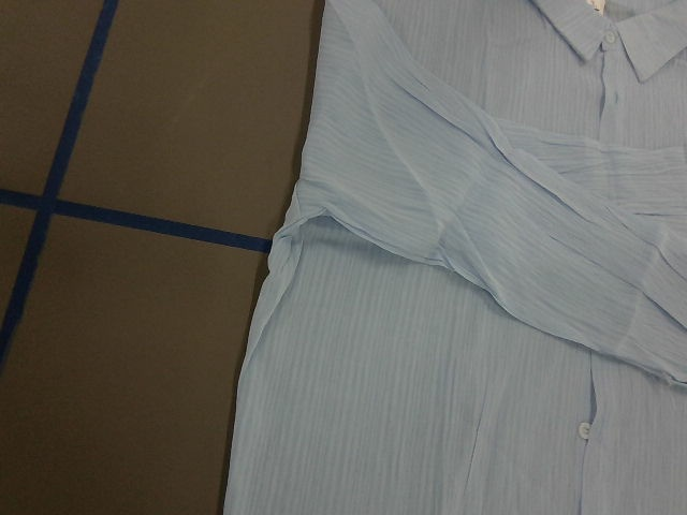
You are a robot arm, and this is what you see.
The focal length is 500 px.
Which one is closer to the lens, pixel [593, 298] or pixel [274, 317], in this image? Pixel [274, 317]
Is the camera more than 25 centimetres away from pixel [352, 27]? Yes
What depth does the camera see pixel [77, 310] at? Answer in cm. 31.7 centimetres
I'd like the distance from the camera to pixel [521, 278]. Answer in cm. 39.2 centimetres
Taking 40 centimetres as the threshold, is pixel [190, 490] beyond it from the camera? No
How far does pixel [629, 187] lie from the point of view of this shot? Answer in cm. 44.1 centimetres
